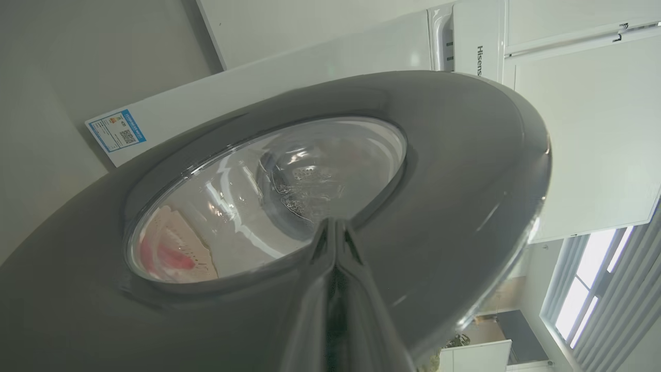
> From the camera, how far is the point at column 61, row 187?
Around 18.1 in.
